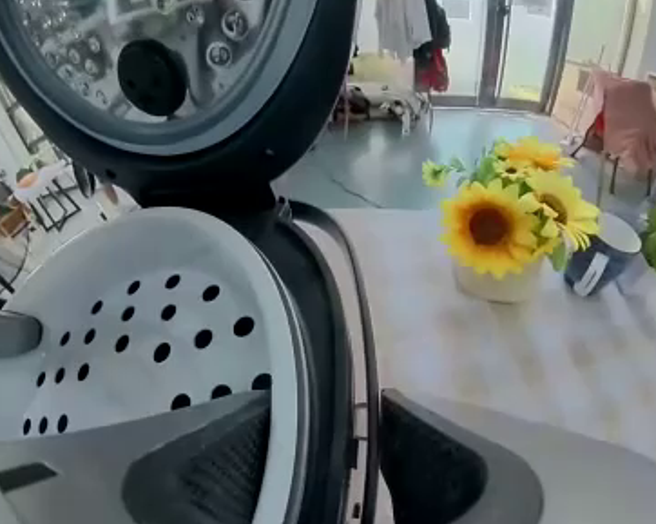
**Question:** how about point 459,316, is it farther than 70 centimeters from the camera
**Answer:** No.

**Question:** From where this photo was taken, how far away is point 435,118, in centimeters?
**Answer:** Approx. 252.1 centimeters.

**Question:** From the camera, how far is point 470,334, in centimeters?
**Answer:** Approx. 27.8 centimeters.

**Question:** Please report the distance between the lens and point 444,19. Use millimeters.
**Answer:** Approx. 1794 millimeters.

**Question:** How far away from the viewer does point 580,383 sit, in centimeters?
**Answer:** Approx. 21.3 centimeters.

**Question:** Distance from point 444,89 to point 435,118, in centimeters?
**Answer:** Approx. 32.0 centimeters.

